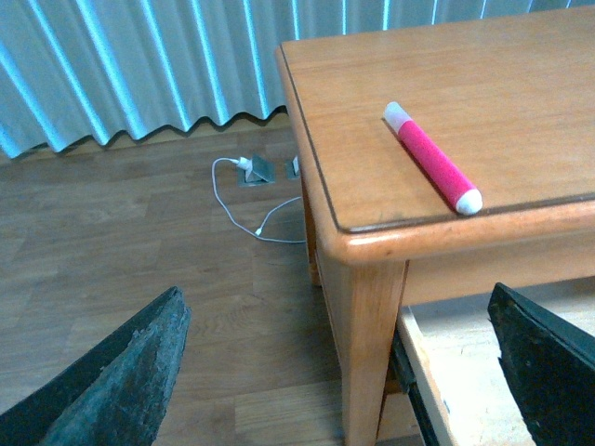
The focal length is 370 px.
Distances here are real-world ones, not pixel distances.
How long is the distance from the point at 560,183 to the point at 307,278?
2.196 feet

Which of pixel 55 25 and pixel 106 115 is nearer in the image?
pixel 55 25

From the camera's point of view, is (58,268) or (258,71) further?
(258,71)

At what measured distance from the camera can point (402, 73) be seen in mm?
409

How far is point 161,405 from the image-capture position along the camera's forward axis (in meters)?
0.090

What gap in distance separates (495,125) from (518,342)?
0.268 metres

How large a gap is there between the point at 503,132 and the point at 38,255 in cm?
114.1

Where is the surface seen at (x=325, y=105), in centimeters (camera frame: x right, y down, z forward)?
(2.8, -11.9, 36.0)

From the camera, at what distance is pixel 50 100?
129.1 cm

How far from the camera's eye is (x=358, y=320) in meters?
0.287

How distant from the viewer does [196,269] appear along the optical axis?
0.925m

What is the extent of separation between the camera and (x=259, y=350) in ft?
2.435

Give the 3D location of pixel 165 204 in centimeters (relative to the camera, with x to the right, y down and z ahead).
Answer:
(-40.5, -7.2, 113.5)

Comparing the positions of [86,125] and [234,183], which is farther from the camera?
[86,125]

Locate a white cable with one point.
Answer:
(259,230)

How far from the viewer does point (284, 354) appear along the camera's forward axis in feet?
2.402

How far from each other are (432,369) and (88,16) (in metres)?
1.343

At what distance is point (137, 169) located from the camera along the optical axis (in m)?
1.307
